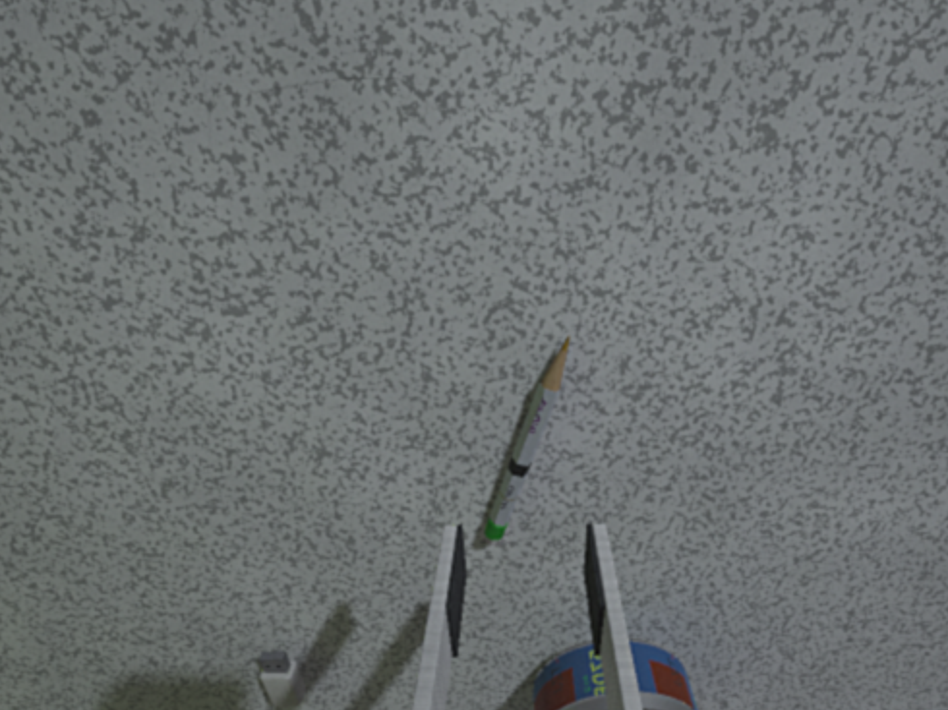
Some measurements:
Question: The USB stick is on the left or the right of the end effector?
Answer: Should be left.

Question: The spot at x=755, y=101 is on the left or the right of the end effector?
Answer: Should be right.

Question: What does the arm have to do, in the gripper's frame, to bring its fingertips to the spot at x=544, y=587?
Answer: The fingertips need to go 1.0 centimeters right, 9.6 centimeters down and 6.3 centimeters forward.

Question: What is the vertical displacement of the USB stick from the gripper axis in the tool frame?
Answer: That's 15.0 centimeters down, gripper frame.

Question: fingertips to the pencil, forward component along the tool axis only?
Answer: 5.4 centimeters or so.

